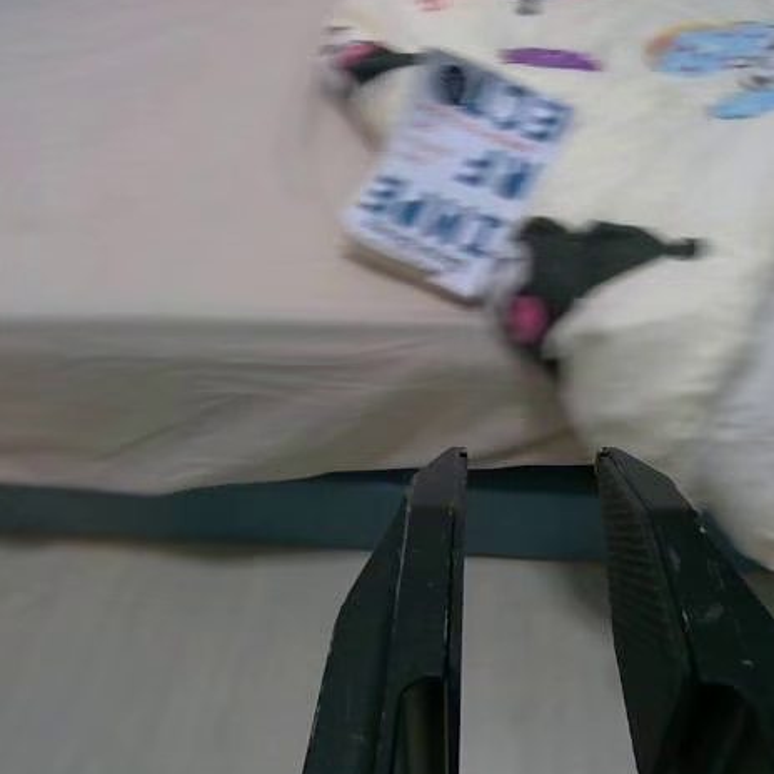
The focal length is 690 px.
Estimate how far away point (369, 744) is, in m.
0.061
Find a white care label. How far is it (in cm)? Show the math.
Location: (439, 209)
Opposite edges: (411, 267), (505, 79)
Span in pixels = sqrt((505 - 411)^2 + (267 - 79)^2) = 210 px
True span ≈ 18.4 cm
Depth = focal length * true span / span in pixels = 690 * 18.4 / 210 = 60.5 cm
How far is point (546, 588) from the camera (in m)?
0.860
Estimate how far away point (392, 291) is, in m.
0.590
